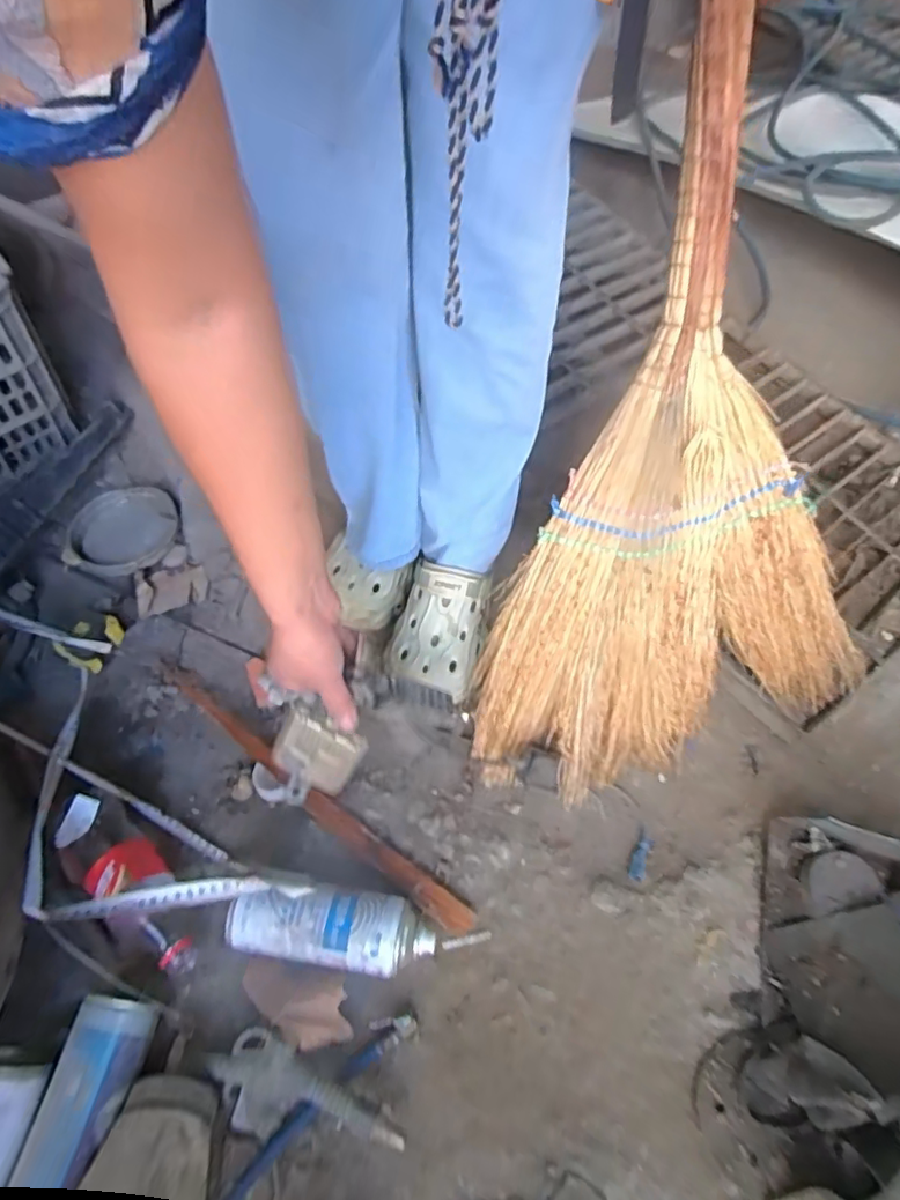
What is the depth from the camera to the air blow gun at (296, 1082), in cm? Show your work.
Opposite edges: (242, 1033), (400, 1152)
True size across the view ~ 16.3 cm
Apparent size = sqrt((400 - 242)**2 + (1152 - 1033)**2) = 198 px
Focal length ~ 660 px
Depth = focal length * true size / apparent size = 660 * 16.3 / 198 = 54.3 cm
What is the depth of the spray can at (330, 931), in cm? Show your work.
Opposite edges: (228, 911), (437, 945)
True size across the view ~ 19.3 cm
Apparent size = sqrt((437 - 228)**2 + (945 - 911)**2) = 212 px
Depth = focal length * true size / apparent size = 660 * 19.3 / 212 = 60.1 cm
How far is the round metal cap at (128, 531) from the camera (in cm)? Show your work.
Opposite edges: (67, 530), (179, 530)
True size across the view ~ 15.2 cm
Apparent size = 179 - 67 = 112 px
Depth = focal length * true size / apparent size = 660 * 15.2 / 112 = 89.6 cm
